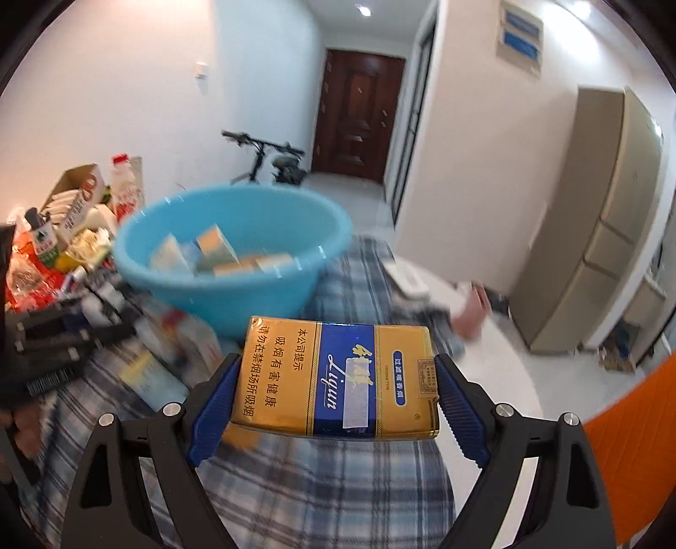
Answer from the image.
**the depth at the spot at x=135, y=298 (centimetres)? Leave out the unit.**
28.0

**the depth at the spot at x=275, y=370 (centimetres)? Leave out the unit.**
10.3

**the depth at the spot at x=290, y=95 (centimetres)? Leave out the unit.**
220.4

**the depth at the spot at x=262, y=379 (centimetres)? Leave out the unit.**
10.1

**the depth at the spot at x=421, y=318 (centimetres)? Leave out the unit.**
35.4

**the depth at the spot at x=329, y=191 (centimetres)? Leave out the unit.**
325.7

